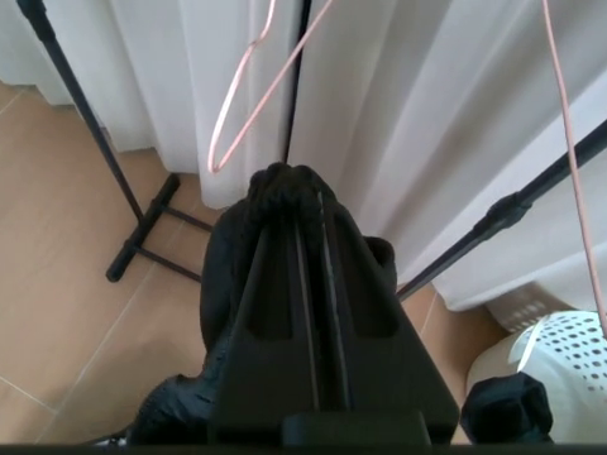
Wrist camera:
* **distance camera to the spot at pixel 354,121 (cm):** 82.6
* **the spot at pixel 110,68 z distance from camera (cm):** 103.1
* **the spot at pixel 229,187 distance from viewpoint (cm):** 122.7
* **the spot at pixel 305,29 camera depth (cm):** 65.1
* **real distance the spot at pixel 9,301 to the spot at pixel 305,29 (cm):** 112.3
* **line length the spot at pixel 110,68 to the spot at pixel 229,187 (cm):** 44.5
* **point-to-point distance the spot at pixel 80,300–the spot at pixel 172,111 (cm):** 61.8
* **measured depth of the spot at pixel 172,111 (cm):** 105.2
